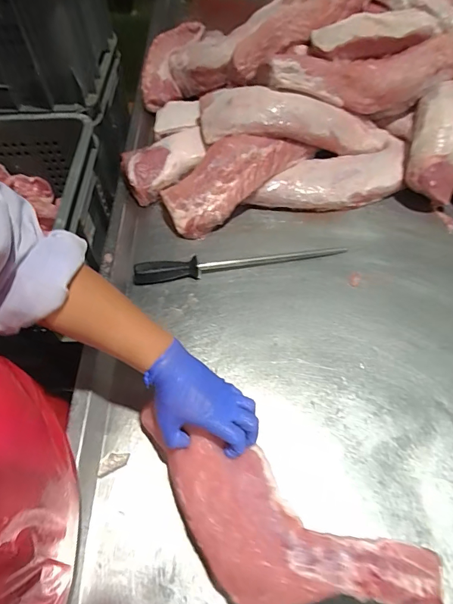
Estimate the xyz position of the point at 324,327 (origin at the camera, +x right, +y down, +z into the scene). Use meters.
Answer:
(0.171, 0.044, 0.680)

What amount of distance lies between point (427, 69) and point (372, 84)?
0.117 metres

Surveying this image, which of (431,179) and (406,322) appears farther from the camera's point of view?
(431,179)

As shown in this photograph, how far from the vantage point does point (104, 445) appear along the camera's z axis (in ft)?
1.840

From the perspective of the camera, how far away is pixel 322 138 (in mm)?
834

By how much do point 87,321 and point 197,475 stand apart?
22.9cm

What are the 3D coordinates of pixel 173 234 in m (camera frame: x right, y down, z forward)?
(-0.107, -0.137, 0.782)

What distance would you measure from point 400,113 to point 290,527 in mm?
876

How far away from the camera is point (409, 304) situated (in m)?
0.707

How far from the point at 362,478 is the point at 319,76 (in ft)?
2.413

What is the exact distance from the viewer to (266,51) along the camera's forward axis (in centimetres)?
83.3

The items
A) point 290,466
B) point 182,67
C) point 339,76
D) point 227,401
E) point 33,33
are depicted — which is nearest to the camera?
point 227,401

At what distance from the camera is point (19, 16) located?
60.8 cm

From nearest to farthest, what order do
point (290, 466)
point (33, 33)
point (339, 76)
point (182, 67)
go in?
point (290, 466) < point (33, 33) < point (339, 76) < point (182, 67)

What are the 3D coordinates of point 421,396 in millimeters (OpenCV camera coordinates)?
(302, 147, 608)

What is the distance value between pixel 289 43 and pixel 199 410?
79.8cm

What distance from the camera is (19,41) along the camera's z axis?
0.635m

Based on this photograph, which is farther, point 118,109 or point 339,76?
point 118,109

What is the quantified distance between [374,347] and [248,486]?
0.324 meters

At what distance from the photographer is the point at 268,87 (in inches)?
31.58

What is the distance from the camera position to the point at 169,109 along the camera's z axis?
0.939 m

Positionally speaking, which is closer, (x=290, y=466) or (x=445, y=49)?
(x=290, y=466)

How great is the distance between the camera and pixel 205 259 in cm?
73.9
